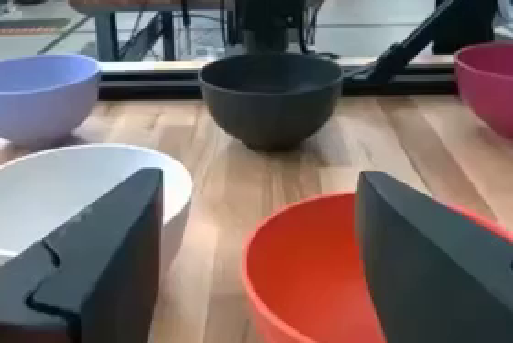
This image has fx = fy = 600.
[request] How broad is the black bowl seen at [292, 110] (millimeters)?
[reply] Approx. 126mm
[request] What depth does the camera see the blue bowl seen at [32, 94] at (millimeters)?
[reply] Approx. 590mm
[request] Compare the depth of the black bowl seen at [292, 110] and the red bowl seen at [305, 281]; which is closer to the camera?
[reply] The red bowl
